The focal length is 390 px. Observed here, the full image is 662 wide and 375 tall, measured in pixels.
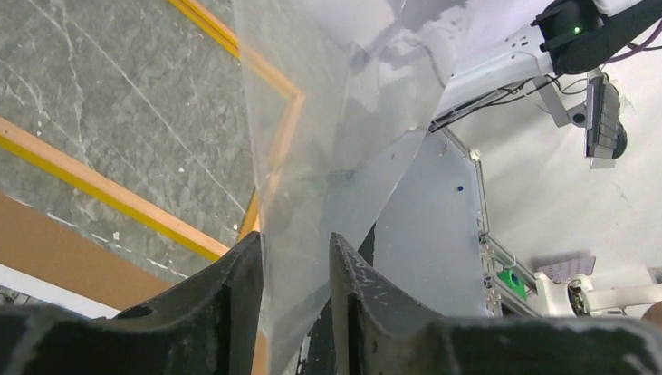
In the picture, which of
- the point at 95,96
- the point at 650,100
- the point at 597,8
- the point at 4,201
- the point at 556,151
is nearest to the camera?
the point at 4,201

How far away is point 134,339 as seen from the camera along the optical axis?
4.3 cm

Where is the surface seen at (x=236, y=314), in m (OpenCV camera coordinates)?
(-0.022, 0.030, 0.090)

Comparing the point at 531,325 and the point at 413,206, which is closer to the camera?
the point at 531,325

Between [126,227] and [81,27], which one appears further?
[81,27]

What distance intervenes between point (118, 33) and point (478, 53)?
48.9cm

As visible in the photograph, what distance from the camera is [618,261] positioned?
1.939 m

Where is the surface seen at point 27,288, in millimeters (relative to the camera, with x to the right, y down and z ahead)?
(-251, 83, 307)

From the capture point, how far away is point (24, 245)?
1.040 feet

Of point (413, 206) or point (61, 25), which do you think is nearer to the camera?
point (61, 25)

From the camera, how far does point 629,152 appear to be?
4.485 feet

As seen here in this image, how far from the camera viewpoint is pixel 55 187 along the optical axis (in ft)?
1.163

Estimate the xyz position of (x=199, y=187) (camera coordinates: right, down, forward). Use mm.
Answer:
(-160, -1, 469)

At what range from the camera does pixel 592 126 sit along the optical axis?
0.764 meters

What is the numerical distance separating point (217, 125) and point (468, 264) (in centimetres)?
65.1

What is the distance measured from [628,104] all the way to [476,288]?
79.9 cm

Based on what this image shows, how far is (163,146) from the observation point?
1.488 ft

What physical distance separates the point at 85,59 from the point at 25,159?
0.143m

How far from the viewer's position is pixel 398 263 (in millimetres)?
709

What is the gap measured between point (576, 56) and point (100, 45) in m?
0.592

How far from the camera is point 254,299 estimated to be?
11.7 centimetres

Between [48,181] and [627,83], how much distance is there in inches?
54.63

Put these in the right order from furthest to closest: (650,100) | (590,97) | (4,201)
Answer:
1. (650,100)
2. (590,97)
3. (4,201)
